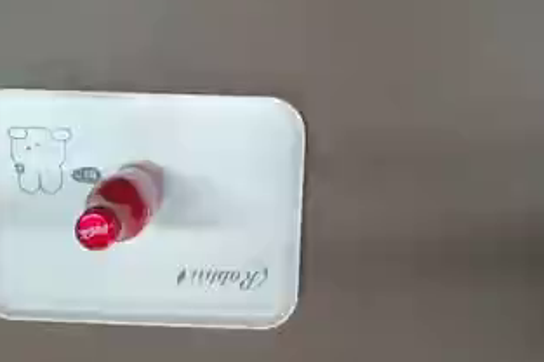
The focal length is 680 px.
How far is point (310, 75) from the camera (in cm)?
62.2
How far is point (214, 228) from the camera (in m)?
0.643
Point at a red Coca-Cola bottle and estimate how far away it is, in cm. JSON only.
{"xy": [120, 206], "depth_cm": 49.2}
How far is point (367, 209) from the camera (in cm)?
64.2
